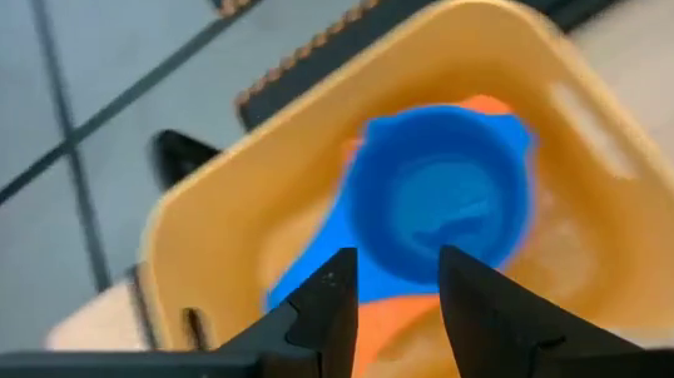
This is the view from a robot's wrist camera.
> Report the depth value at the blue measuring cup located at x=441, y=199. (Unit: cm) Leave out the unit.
16.8
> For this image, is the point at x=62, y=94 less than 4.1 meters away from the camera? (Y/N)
Y
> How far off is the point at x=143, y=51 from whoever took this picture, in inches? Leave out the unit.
64.7
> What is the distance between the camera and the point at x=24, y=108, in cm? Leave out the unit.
188.8
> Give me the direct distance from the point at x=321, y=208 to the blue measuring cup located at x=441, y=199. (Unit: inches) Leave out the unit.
3.4
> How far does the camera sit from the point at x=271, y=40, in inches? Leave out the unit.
54.6
